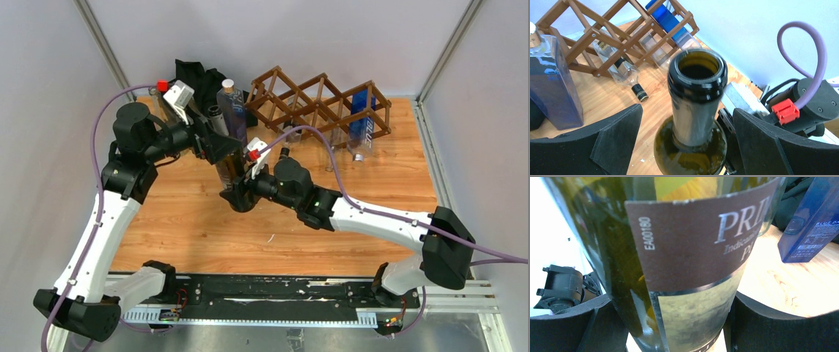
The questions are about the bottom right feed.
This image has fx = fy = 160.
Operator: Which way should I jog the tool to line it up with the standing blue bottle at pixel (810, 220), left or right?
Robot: right
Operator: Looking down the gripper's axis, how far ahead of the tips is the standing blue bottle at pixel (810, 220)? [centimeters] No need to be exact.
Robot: roughly 14 centimetres
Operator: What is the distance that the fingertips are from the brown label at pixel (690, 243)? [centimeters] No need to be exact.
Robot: roughly 11 centimetres
